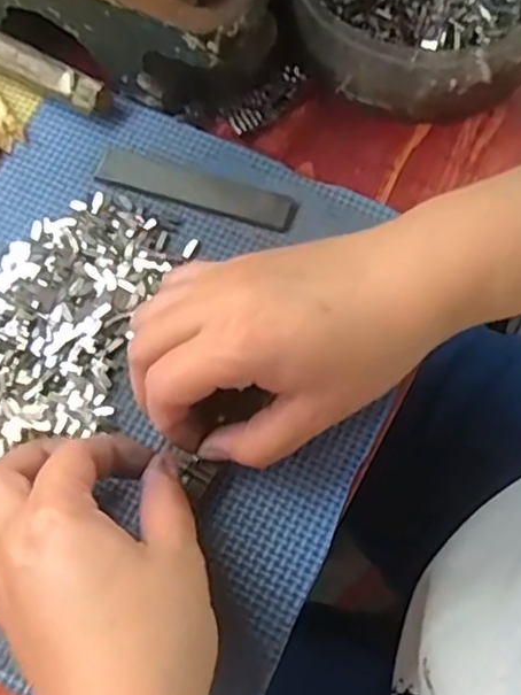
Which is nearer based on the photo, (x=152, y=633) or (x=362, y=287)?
(x=152, y=633)

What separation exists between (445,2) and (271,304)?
0.714 ft

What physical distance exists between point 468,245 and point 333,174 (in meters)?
0.130

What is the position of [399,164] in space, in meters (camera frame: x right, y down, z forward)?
(0.070, -0.091, 0.380)

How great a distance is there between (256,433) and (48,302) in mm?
123

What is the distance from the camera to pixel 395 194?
37.0 cm

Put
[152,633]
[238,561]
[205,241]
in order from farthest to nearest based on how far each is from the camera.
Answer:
[205,241]
[238,561]
[152,633]

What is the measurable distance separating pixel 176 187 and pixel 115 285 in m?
0.062

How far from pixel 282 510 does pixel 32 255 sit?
17.2 cm

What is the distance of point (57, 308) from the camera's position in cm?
33.0

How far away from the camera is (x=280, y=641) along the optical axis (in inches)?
11.09

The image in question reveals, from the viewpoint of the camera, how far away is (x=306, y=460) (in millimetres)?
312

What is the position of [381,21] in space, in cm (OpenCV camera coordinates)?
(6.1, -16.4, 38.8)

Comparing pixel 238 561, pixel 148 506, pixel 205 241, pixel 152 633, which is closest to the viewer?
pixel 152 633

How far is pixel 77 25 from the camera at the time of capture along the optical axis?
1.173 feet

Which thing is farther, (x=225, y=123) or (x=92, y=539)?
(x=225, y=123)

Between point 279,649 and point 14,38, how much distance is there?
329 millimetres

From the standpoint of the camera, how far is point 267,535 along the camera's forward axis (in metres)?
0.299

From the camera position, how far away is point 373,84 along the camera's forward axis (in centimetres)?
38.1

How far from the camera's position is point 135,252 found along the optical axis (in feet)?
1.139

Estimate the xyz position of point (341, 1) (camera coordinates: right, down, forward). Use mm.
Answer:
(41, -176, 393)

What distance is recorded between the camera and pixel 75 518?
223 millimetres

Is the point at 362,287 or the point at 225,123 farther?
the point at 225,123
